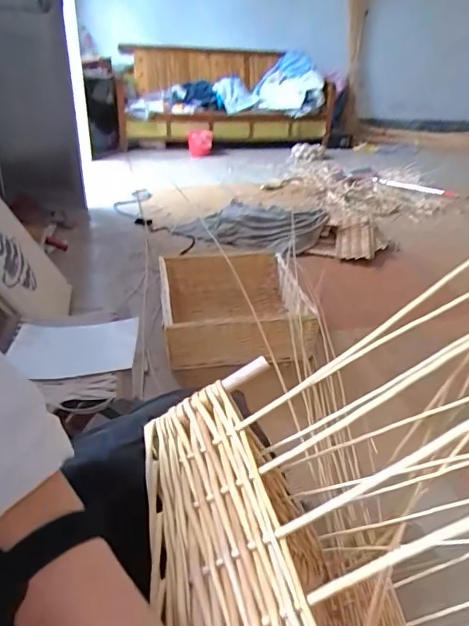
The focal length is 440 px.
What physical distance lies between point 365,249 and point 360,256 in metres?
0.06

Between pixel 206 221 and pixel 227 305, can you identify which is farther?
pixel 206 221

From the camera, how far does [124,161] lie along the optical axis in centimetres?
257.5

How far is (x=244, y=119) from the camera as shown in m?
2.71

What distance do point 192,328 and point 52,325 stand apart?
38.4 centimetres

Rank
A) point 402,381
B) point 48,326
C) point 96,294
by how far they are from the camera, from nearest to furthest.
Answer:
1. point 402,381
2. point 48,326
3. point 96,294

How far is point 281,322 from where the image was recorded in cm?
123.5

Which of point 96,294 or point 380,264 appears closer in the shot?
point 96,294

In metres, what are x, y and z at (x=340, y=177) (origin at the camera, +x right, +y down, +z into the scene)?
(0.612, -0.776, 2.543)

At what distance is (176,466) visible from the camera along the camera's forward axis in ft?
1.37

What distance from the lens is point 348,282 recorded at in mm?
1813

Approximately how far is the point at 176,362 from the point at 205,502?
0.86 metres

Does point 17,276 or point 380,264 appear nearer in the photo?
point 17,276

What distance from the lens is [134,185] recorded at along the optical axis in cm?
273.6

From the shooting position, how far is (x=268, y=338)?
49.29 inches

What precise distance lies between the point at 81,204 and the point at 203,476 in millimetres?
1767

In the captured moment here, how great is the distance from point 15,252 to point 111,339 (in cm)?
52.6

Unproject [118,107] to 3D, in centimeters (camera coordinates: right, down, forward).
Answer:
(-61.8, -109.0, 234.8)

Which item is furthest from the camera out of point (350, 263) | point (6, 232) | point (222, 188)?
point (222, 188)

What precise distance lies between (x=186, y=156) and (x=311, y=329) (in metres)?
1.74

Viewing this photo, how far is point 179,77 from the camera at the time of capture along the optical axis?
2482 millimetres

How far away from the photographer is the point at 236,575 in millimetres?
321

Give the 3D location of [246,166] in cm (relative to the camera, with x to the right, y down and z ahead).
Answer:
(7.3, -89.2, 269.3)
